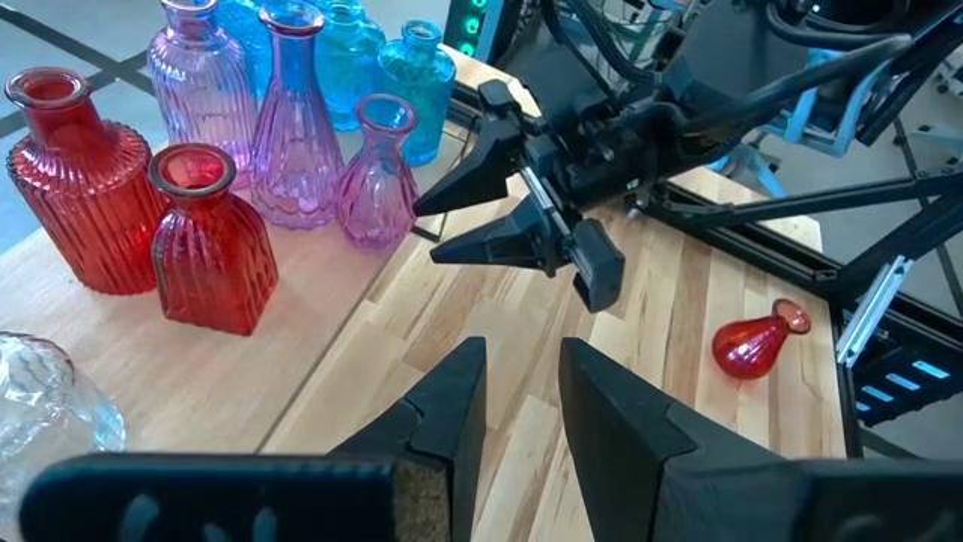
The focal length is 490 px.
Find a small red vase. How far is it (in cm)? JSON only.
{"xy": [747, 341], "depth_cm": 53.9}
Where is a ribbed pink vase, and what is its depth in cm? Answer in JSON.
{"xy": [379, 190], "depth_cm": 32.7}
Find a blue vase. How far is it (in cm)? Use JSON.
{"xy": [416, 66], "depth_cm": 36.7}
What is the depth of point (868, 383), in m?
0.746
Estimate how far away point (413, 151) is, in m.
0.414
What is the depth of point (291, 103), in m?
0.302
